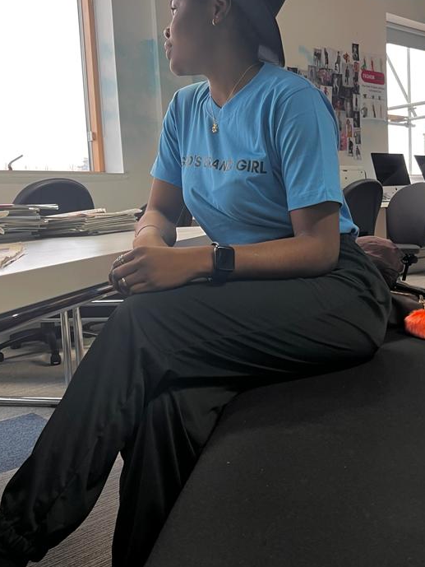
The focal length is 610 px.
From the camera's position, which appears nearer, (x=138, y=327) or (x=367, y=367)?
(x=138, y=327)

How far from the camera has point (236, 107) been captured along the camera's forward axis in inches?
47.3

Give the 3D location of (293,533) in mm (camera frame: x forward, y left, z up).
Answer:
(654, -87, -265)

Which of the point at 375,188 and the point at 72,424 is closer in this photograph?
the point at 72,424

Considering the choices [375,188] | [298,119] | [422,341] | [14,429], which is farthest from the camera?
[375,188]

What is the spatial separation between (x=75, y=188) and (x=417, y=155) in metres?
4.69

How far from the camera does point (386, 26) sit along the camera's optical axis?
246 inches

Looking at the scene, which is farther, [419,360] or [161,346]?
[419,360]

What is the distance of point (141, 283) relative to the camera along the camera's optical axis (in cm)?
95

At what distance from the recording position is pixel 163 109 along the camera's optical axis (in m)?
4.26

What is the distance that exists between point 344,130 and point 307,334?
201 inches

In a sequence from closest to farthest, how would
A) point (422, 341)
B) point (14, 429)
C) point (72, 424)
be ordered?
point (72, 424), point (422, 341), point (14, 429)

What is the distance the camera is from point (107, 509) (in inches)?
64.1

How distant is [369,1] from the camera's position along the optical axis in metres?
5.90

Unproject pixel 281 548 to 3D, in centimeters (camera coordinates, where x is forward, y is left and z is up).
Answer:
(64, -7, -27)

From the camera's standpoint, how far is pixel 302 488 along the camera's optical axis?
0.72 m

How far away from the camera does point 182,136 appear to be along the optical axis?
1380 mm

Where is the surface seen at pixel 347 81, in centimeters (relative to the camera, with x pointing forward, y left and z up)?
(573, -128, 193)

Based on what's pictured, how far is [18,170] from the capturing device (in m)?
3.59

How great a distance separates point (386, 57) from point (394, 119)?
0.77 meters

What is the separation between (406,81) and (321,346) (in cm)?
660

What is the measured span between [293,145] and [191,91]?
0.39 metres

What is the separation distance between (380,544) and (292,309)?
17.6 inches
